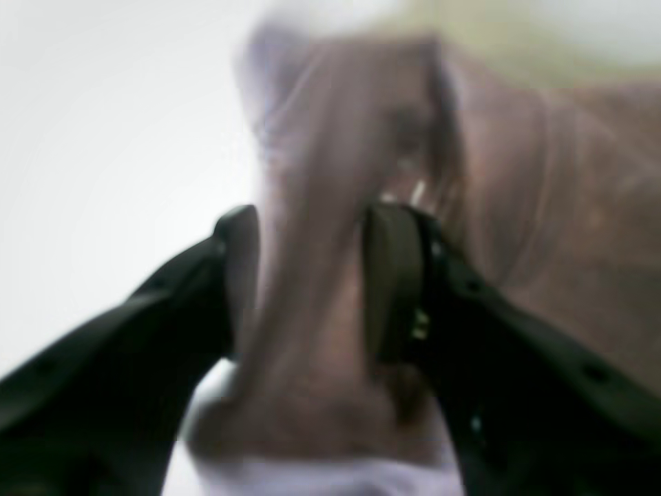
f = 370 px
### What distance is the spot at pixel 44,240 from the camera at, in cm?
23.8 cm.

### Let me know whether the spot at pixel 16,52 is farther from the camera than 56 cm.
No.

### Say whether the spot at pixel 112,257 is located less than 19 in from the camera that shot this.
Yes.

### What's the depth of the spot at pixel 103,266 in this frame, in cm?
22.1 cm.

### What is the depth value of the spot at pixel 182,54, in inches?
7.2 in.

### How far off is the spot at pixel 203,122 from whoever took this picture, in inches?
7.2 in.

